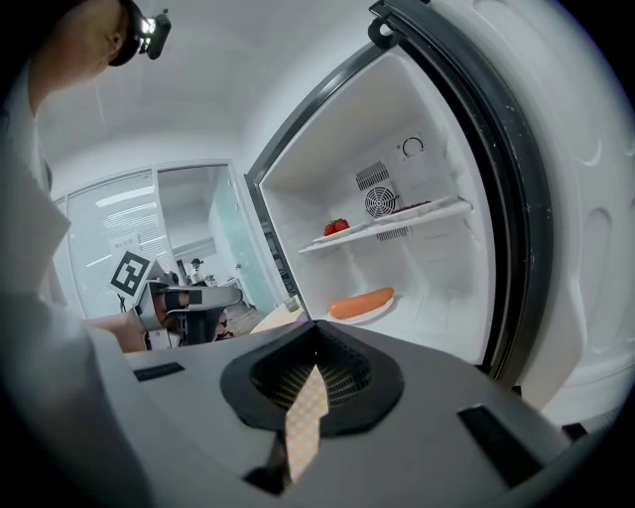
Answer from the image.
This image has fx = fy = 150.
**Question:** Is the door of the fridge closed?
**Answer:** No, it is open

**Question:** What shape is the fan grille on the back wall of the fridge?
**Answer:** Round

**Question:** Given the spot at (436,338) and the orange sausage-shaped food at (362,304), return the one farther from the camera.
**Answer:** The farther one is the orange sausage-shaped food at (362,304).

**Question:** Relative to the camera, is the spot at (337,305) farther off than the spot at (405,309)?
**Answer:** yep

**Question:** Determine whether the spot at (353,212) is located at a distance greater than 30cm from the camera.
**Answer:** yep

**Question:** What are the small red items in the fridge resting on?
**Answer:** The white upper shelf

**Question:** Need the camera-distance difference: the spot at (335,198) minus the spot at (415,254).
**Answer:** Around 9.3cm deeper.

